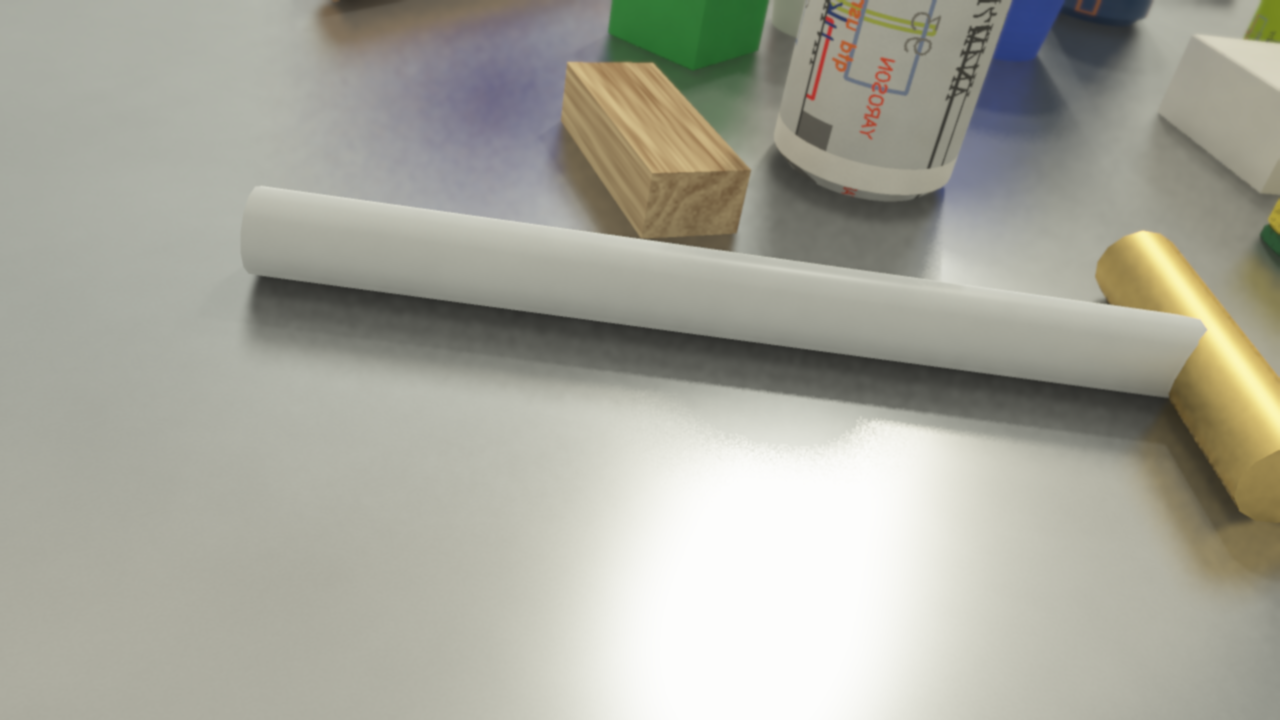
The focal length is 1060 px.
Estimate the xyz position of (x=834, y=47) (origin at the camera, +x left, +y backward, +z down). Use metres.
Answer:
(-0.069, -0.375, -0.111)

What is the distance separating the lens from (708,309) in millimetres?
294

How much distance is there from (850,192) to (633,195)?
0.307 ft

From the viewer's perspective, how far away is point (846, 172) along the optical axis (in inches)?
15.46

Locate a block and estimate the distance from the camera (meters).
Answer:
(653,150), 0.353 meters

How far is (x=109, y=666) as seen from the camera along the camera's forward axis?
19.4 cm

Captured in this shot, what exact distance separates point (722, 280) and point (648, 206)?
6.3 centimetres

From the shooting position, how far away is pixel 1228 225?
434mm

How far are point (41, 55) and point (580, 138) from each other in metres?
0.21

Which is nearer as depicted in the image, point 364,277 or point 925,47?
point 364,277

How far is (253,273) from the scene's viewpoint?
0.29 metres

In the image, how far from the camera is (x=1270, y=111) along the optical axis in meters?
0.46

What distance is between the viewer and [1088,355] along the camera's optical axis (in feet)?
0.99

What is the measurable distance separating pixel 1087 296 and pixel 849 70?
114mm

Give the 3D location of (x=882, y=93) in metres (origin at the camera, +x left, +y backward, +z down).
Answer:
(-0.086, -0.373, -0.094)

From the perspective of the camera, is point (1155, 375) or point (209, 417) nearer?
point (209, 417)

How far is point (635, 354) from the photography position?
29.8 cm

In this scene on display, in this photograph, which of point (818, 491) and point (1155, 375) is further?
point (1155, 375)
